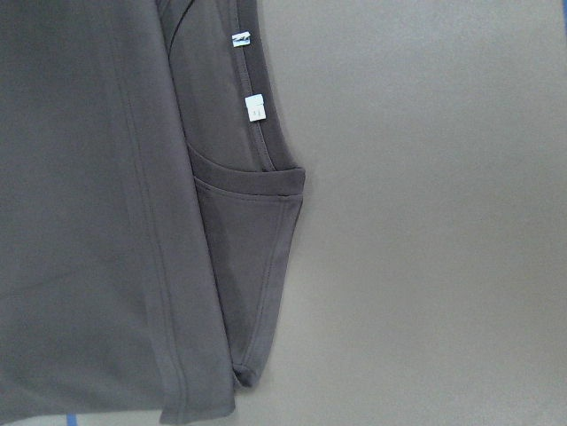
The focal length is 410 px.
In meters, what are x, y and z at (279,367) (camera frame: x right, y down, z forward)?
(-0.004, 0.113, 0.297)

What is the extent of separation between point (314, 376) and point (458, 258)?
129 mm

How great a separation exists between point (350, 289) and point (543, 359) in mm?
127

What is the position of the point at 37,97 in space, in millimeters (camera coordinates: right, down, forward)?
(-205, -95, 338)

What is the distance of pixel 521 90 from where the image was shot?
0.26m

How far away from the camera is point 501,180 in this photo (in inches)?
10.41

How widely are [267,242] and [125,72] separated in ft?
0.57

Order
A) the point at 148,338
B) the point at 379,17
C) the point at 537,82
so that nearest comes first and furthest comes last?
the point at 537,82
the point at 379,17
the point at 148,338

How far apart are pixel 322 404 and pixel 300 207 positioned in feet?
0.46

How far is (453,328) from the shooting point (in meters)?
0.27

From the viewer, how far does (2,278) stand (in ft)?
1.09

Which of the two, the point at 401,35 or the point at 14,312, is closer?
the point at 401,35

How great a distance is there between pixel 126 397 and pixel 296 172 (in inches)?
8.60

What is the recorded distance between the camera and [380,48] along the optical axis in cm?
28.4

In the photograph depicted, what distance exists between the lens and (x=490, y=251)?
0.27 m

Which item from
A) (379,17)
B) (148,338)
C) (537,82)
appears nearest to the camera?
(537,82)

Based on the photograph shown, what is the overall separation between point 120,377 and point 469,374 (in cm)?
25.3

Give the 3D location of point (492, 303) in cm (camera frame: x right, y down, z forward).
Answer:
(13.4, 5.9, 26.5)

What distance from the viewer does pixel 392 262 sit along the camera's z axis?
11.04 inches

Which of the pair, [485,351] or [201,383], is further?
[201,383]

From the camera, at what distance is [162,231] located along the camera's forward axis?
1.020 ft

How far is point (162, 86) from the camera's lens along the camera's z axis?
315mm
